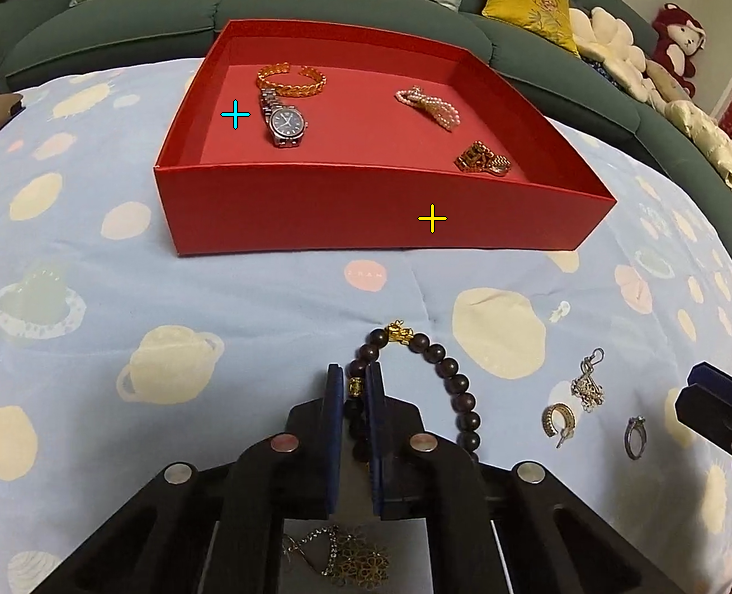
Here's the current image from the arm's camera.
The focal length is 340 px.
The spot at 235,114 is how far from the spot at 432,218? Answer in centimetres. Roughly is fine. 16
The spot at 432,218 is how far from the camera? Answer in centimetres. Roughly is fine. 15
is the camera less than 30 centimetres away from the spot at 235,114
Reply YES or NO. YES
